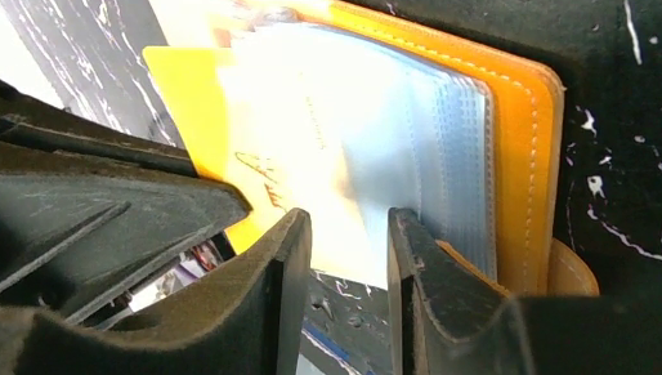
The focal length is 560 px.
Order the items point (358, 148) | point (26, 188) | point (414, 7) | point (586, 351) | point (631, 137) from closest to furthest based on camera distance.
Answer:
point (586, 351), point (631, 137), point (414, 7), point (358, 148), point (26, 188)

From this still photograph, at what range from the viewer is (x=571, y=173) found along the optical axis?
0.10 meters

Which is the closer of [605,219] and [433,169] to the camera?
[605,219]

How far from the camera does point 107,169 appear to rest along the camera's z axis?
0.17 metres

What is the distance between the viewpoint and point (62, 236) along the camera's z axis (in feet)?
0.59

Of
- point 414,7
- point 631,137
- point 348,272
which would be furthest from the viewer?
point 348,272

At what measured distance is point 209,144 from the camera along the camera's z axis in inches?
6.64

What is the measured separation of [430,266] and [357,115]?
4.6cm

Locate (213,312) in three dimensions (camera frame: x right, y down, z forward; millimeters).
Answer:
(-16, 17, 81)

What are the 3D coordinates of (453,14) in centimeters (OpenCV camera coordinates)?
(2.3, -3.2, 10.0)

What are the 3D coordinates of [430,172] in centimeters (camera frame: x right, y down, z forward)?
(2.3, -0.4, 12.5)

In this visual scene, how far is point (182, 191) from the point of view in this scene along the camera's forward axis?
174 mm

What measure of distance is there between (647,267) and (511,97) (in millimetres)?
40

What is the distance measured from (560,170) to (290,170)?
8.3 centimetres

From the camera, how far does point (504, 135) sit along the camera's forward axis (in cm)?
10.2

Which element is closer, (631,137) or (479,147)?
(631,137)

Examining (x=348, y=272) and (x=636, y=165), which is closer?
(x=636, y=165)

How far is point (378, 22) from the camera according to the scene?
11.5 centimetres

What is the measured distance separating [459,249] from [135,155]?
0.11 meters

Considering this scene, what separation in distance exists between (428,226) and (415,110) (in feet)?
0.11

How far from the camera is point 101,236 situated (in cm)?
18.3

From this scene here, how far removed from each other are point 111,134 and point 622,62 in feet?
0.50

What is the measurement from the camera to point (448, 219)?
13.0cm
